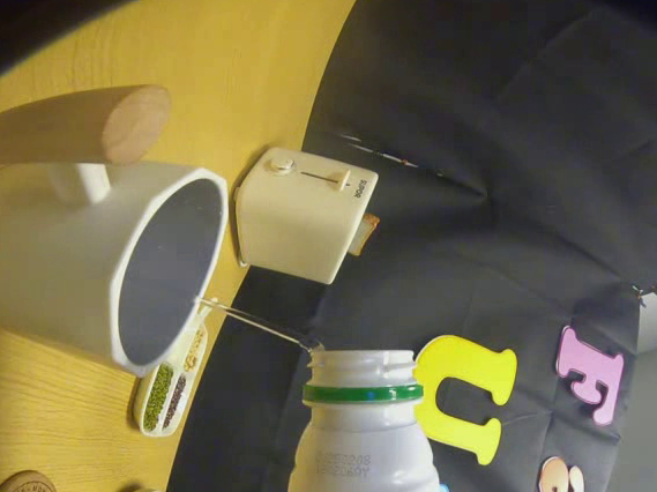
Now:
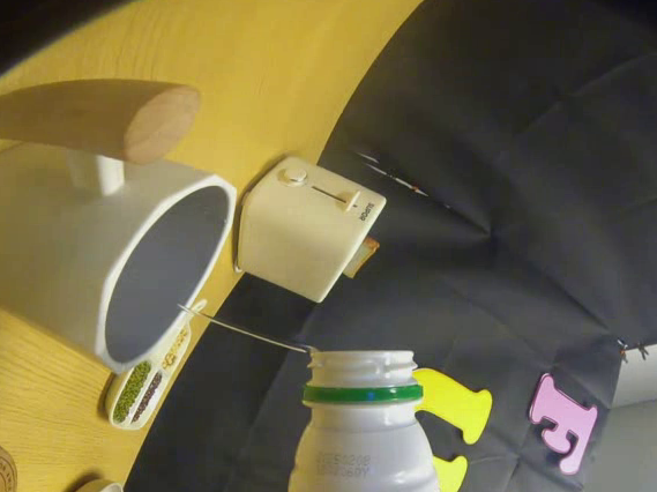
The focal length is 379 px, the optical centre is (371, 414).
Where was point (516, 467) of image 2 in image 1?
[550, 422]
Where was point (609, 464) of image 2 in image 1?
[643, 411]
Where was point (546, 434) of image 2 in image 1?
[576, 387]
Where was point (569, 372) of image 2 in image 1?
[590, 322]
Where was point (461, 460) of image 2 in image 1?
[494, 422]
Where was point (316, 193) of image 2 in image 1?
[307, 178]
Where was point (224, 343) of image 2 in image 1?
[242, 337]
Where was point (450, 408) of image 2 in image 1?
[476, 371]
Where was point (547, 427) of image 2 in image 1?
[576, 380]
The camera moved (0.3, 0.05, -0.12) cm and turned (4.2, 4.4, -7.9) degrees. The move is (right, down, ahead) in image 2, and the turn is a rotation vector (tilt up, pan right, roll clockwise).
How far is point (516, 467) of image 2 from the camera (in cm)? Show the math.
Same point in image 1: (550, 422)
Lens distortion: too large to triangulate
Depth ~ 117.8 cm
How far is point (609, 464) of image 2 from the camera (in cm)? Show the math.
Same point in image 1: (643, 411)
Lens distortion: too large to triangulate
Depth ~ 221.0 cm
